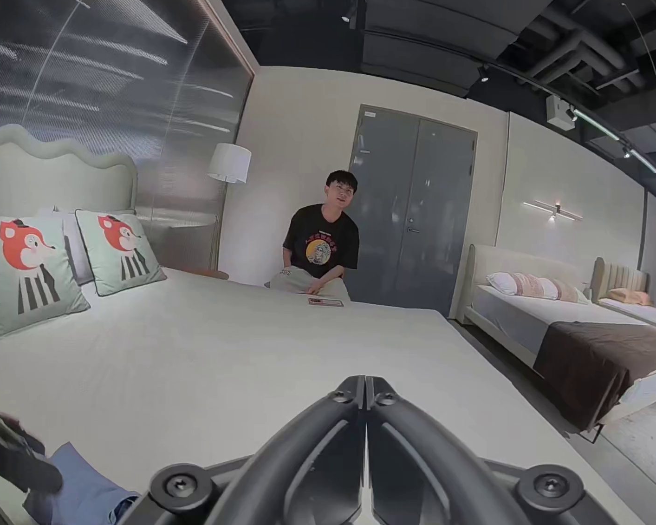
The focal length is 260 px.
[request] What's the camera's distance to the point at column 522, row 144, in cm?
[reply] 252.3 centimetres
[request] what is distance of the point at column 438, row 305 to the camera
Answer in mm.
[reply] 2918 millimetres
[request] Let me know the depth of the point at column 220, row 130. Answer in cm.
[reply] 248.0 centimetres
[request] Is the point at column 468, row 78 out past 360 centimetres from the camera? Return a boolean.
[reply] false
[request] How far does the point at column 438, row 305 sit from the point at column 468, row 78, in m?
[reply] 2.688 metres
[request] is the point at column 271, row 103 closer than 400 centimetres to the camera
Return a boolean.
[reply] true
